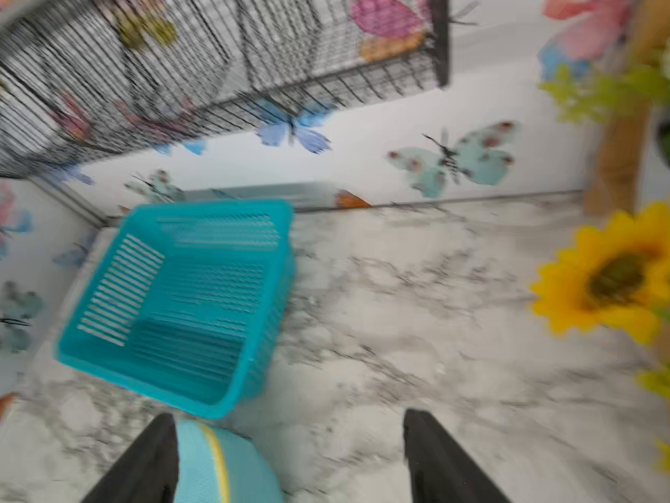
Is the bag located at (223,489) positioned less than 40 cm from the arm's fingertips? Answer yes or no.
yes
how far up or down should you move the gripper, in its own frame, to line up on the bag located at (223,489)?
down by 22.6 cm
